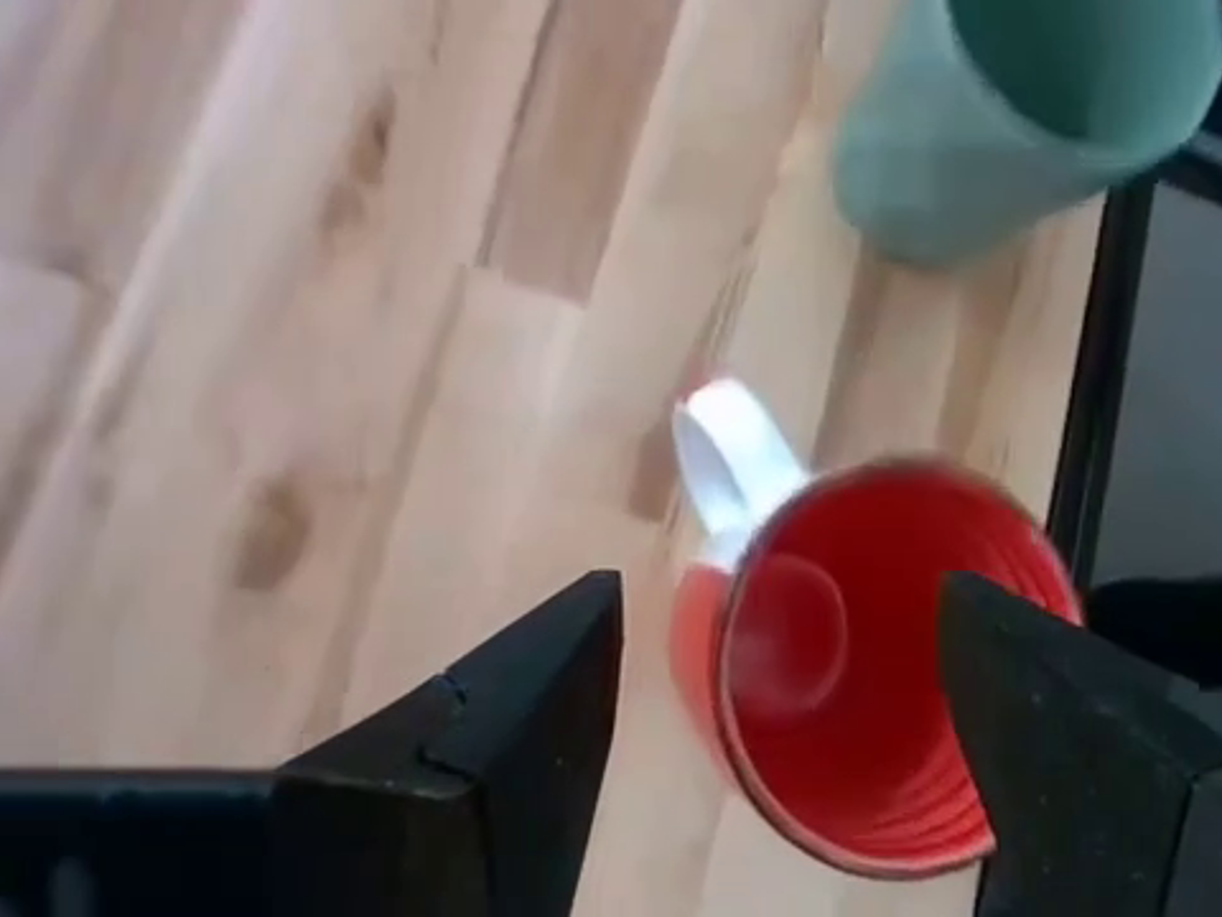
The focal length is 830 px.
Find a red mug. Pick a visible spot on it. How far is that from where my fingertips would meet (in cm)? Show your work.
Where the fingertips would meet: pixel (791, 610), depth ≈ 11.0 cm
Red mug: pixel (894, 824), depth ≈ 18.0 cm
Forward = object depth − fingertip depth = 18.0 − 11.0 = 7.0 cm
Right of the fingertips ≈ 2.9 cm
Down from the fingertips ≈ 6.0 cm
Total distance = √(forward² + right² + down²) = √(7.0² + 2.9² + 6.0²) = 9.7 cm
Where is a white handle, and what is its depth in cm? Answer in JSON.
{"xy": [737, 457], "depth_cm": 19.2}
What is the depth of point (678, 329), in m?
0.285
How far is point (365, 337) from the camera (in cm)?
26.1
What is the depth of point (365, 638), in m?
0.249
